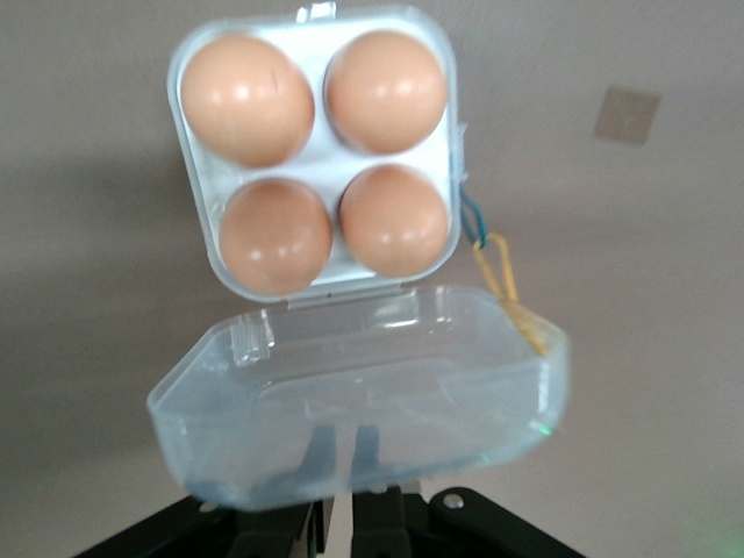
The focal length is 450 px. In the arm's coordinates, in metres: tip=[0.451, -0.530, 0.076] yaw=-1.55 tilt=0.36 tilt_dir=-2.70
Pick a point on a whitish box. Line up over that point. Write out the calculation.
Whitish box: at (320, 174)
Spot straight below the gripper: (331, 340)
Offset right in the image ≈ 0.000 m
Offset up in the image ≈ 0.092 m
Image right, in the arm's axes = (cos(yaw), sin(yaw)) = (cos(-1.55), sin(-1.55)) = (0.021, -1.000)
Image up, in the arm's axes = (-sin(yaw), cos(yaw)) = (1.000, 0.021)
Move = offset right × image right + offset up × image up = 0.000 × (0.021, -1.000) + 0.092 × (1.000, 0.021) = (0.092, 0.002) m
New position = tip + move = (0.451, -0.530) + (0.092, 0.002) = (0.543, -0.528) m
Length of the move = √(0.092² + 0.002²) = 0.092 m
Lined up before moving (within 0.02 m)? 0.092 ≥ 0.02, so no
